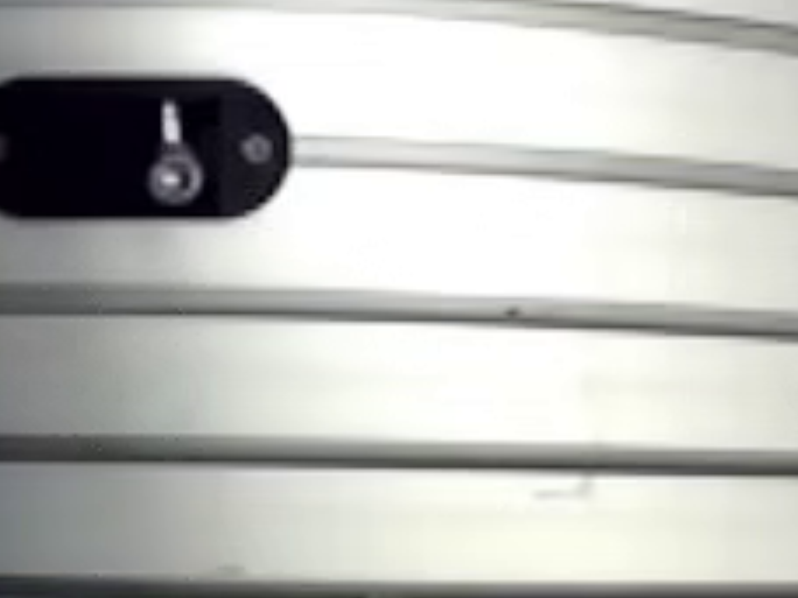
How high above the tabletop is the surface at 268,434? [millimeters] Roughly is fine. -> 0 millimeters
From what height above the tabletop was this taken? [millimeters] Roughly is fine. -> 433 millimeters
